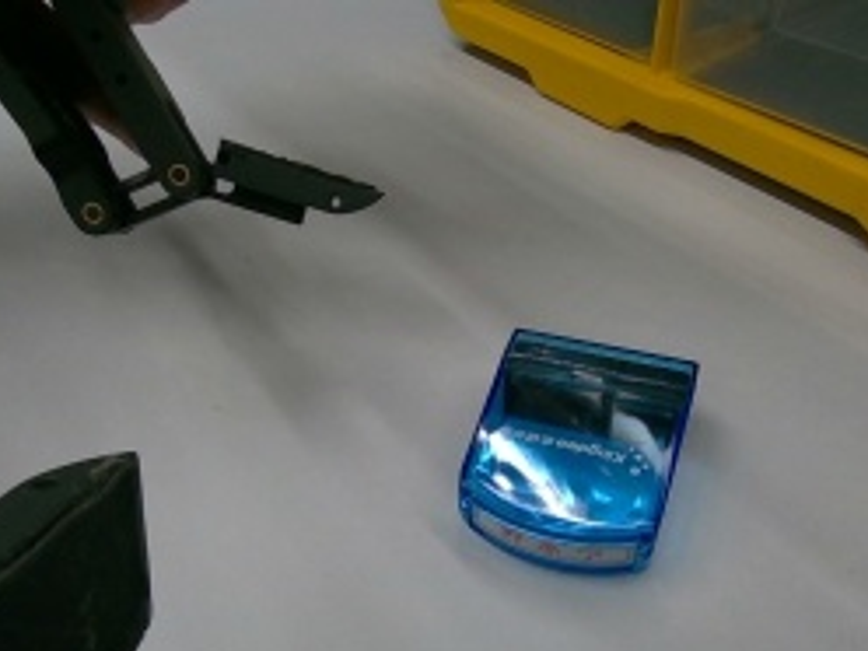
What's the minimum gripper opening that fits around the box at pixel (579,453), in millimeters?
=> A grasp on the box at pixel (579,453) requires a jaw opening of about 47 millimeters.
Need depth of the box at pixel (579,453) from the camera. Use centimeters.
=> The box at pixel (579,453) lies at roughly 17.9 centimeters from the camera.
